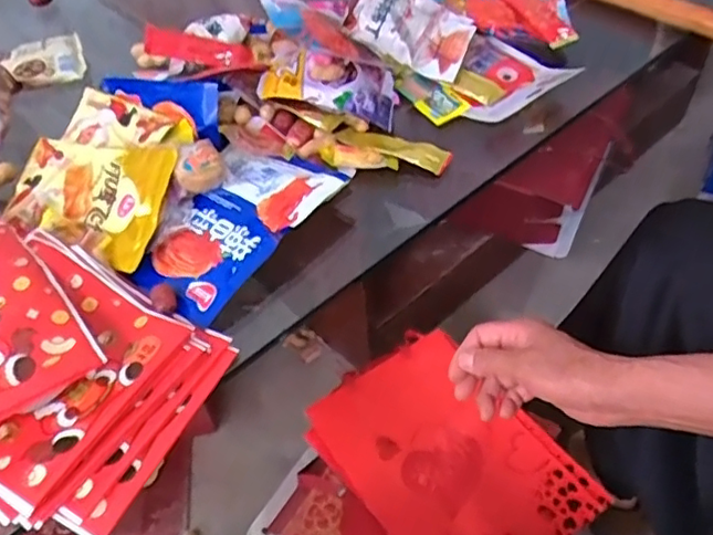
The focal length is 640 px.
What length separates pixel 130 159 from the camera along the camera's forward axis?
0.526 metres

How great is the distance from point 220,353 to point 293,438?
47.1cm

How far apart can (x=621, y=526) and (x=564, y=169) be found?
1.616 ft

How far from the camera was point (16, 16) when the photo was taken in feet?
3.090

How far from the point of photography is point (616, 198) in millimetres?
1071

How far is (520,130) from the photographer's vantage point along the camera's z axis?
63.2 centimetres

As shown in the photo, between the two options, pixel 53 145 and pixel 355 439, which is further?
pixel 355 439

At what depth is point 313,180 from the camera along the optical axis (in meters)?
0.536

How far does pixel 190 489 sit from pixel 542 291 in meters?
0.656

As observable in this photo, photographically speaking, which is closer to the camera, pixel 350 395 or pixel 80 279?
pixel 80 279

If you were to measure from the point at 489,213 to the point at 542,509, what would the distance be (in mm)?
439

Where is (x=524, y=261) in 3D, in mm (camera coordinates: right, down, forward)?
(291, -10, 1109)

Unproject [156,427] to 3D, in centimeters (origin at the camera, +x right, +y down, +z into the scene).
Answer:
(-13.1, 10.4, 42.1)

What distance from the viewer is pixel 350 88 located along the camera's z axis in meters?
0.595

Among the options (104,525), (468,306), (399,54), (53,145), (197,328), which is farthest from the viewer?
(468,306)

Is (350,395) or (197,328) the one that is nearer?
(197,328)

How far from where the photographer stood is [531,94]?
1.988ft

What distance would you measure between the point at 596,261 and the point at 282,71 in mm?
705

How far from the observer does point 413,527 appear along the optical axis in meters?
0.606

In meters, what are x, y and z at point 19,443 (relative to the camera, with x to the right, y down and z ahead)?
(-0.212, 0.111, 0.407)

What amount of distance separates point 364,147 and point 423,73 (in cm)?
11.8

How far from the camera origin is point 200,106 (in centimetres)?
56.5

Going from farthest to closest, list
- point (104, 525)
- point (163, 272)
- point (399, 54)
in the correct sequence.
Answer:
1. point (399, 54)
2. point (163, 272)
3. point (104, 525)
